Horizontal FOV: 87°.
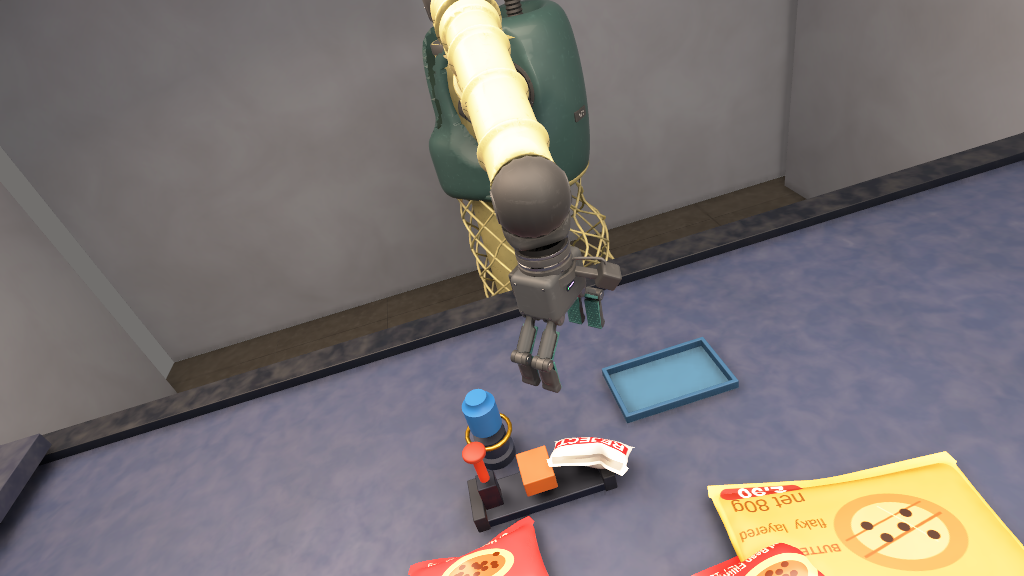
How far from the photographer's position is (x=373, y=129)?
248.2 centimetres

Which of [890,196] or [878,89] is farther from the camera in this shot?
[878,89]

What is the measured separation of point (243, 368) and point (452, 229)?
4.182 ft

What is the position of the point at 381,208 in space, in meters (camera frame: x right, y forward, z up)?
(-0.652, 2.694, 0.397)

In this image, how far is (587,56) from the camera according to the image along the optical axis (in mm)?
2499

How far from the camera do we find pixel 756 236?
1274mm

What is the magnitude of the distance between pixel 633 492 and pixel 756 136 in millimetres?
2605

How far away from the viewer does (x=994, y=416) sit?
81.0 centimetres

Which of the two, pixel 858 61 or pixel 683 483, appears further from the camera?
pixel 858 61

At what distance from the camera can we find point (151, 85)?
2.214 meters

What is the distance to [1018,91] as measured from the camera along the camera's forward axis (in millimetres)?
1652

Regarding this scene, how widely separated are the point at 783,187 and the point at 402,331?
2526 millimetres

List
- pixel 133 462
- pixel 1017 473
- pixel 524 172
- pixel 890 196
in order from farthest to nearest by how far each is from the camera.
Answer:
pixel 890 196
pixel 133 462
pixel 1017 473
pixel 524 172

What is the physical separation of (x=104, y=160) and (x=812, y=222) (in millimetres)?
2716

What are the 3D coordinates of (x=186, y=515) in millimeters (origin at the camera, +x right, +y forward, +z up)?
(-607, 1005, -424)

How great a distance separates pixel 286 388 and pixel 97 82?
182.2 centimetres

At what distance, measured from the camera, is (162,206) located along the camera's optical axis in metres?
2.478

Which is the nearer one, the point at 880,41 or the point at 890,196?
the point at 890,196

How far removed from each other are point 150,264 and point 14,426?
1.014 m

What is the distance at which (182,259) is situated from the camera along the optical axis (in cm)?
263.0

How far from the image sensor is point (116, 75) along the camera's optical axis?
85.47 inches

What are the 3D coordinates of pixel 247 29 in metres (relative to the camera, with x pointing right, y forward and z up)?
(-1.068, 2.176, 1.044)

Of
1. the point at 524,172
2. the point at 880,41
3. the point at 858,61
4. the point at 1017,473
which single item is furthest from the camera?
the point at 858,61
